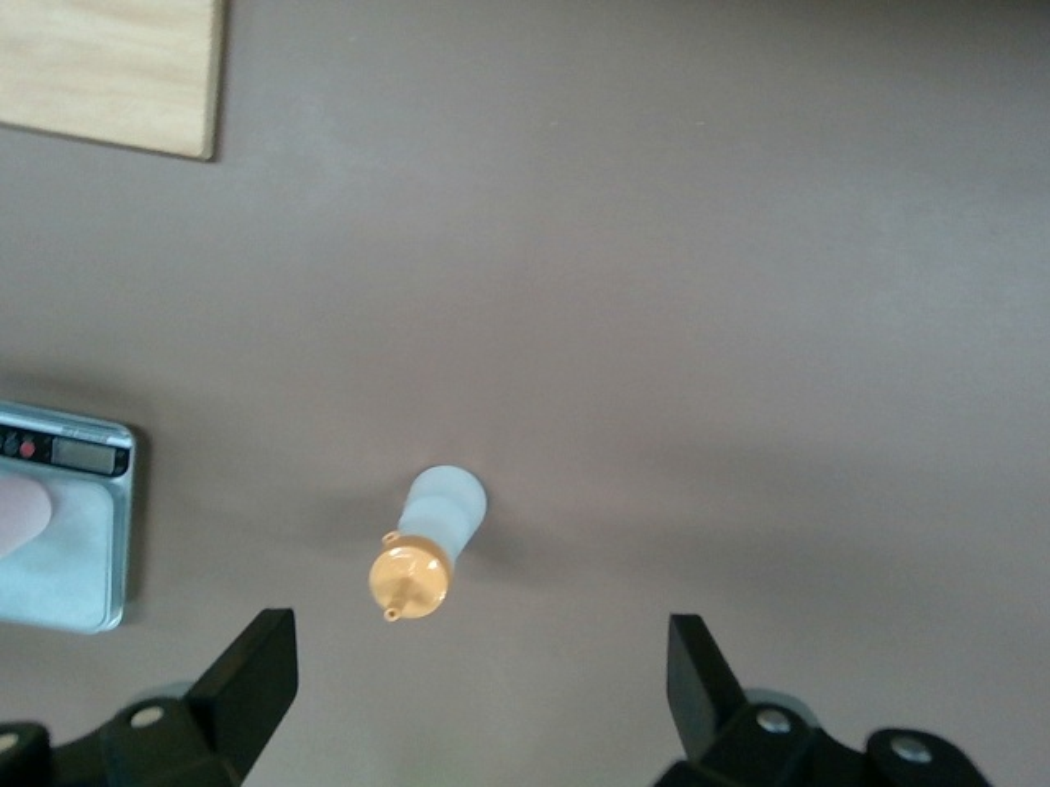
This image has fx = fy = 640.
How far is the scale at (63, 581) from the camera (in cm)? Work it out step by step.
Actual span ≈ 19.8 cm
Edges: (68, 413), (68, 628)
Apparent span = 628 − 413 = 215 px
Depth = focal length × actual span / apparent span = 640 × 19.8 / 215 = 58.9 cm
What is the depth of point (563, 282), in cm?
54.1
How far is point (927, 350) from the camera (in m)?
0.543
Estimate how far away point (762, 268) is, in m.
0.534
